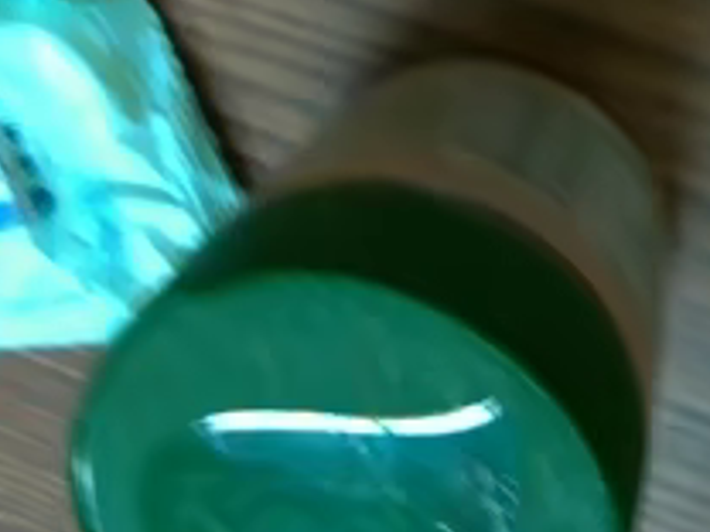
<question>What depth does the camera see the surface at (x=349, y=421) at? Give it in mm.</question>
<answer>113 mm</answer>
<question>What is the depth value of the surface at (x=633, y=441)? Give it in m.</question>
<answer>0.115 m</answer>
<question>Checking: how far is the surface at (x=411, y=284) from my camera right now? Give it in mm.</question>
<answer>110 mm</answer>
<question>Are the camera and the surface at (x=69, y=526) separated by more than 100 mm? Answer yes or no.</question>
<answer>yes</answer>
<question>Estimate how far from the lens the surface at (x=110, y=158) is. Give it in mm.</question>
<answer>192 mm</answer>
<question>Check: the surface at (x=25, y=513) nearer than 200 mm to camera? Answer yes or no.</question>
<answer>no</answer>
